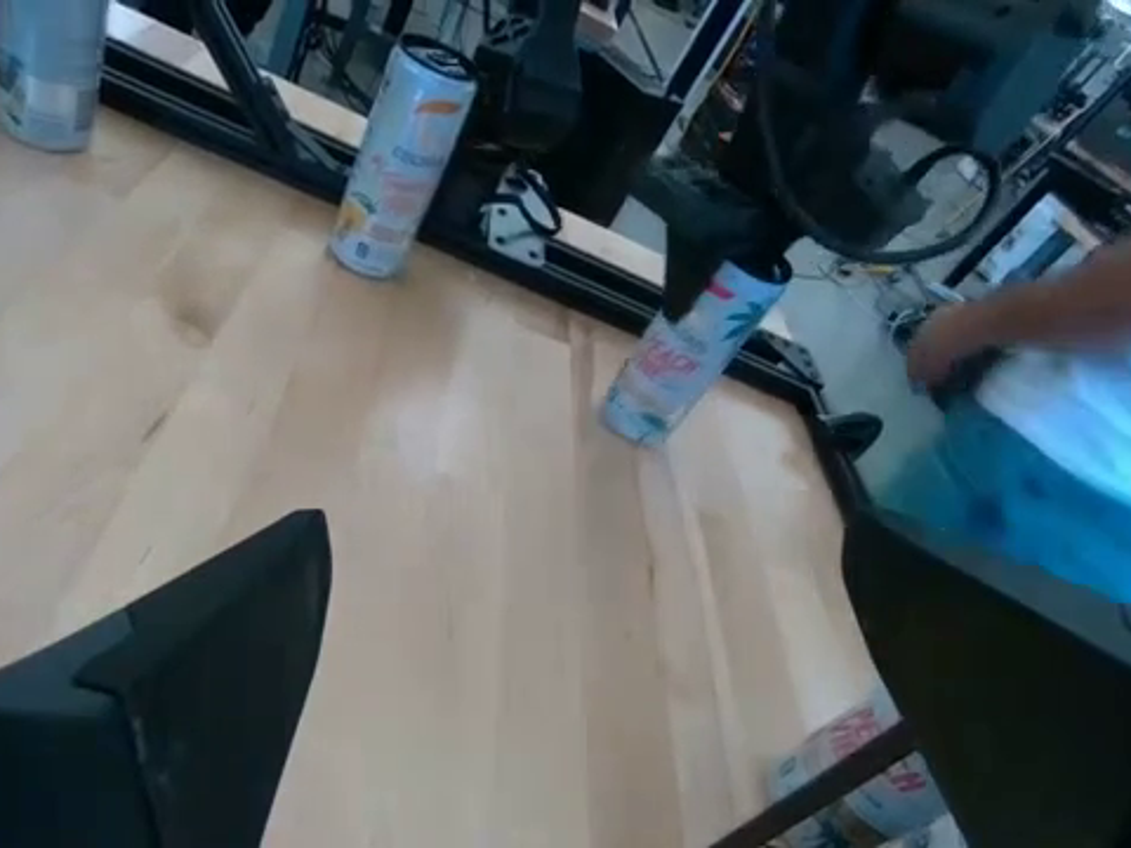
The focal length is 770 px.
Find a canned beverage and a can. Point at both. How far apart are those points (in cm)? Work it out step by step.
Canned beverage: at (686, 352), depth ≈ 50.8 cm
Can: at (425, 97), depth ≈ 47.2 cm
Gap across the image ≈ 22.9 cm
Depth gap = 50.8 − 47.2 = 3.6 cm
Distance = √(gap across the image² + depth gap²) = √(22.9² + 3.6²) = 23.2 cm
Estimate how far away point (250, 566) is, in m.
0.086
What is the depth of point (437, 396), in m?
0.495
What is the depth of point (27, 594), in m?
0.297
